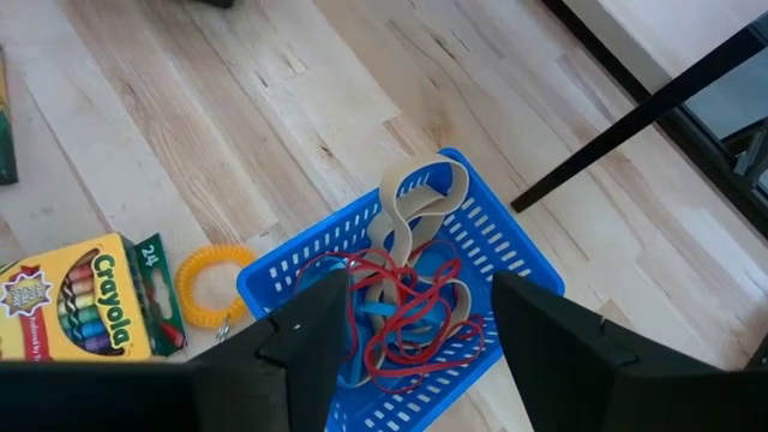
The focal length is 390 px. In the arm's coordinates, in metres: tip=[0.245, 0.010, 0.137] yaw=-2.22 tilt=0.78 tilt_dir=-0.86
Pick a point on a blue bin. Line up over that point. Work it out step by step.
Blue bin: pixel (498, 259)
Spot straight below the gripper: (356, 334)
Offset right in the image ≈ 0.091 m
Offset up in the image ≈ 0.048 m
Image right, in the arm's axes = (cos(yaw), sin(yaw)) = (cos(-2.22), sin(-2.22)) = (-0.605, -0.797)
Image up, in the arm's axes = (-sin(yaw), cos(yaw)) = (0.797, -0.605)
Move = offset right × image right + offset up × image up = 0.091 × (-0.605, -0.797) + 0.048 × (0.797, -0.605) = (-0.017, -0.102) m
Target = tip + move = (0.245, 0.010) + (-0.017, -0.102) = (0.228, -0.092) m
Length of the move = √((-0.017)² + (-0.102)²) = 0.103 m
Lined up to begin with (within 0.02 m)? 0.103 ≥ 0.02, so no
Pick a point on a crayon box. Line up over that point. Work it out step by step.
Crayon box: pixel (78, 299)
Spot straight below the gripper: (356, 334)
Offset right in the image ≈ -0.144 m
Offset up in the image ≈ 0.011 m
Image right, in the arm's axes = (cos(yaw), sin(yaw)) = (cos(-2.22), sin(-2.22)) = (-0.605, -0.797)
Image up, in the arm's axes = (-sin(yaw), cos(yaw)) = (0.797, -0.605)
Move = offset right × image right + offset up × image up = -0.144 × (-0.605, -0.797) + 0.011 × (0.797, -0.605) = (0.096, 0.108) m
Target = tip + move = (0.245, 0.010) + (0.096, 0.108) = (0.341, 0.118) m
Length of the move = √(0.096² + 0.108²) = 0.144 m
Lined up to begin with (within 0.02 m)? 0.144 ≥ 0.02, so no
